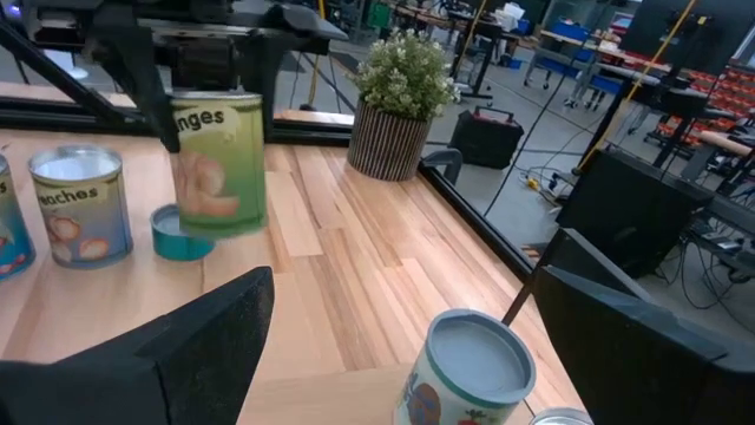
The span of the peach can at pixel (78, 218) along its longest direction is 11.6cm.
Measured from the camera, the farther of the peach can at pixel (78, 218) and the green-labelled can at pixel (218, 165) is the peach can.
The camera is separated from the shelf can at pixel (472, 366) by 22.1cm.
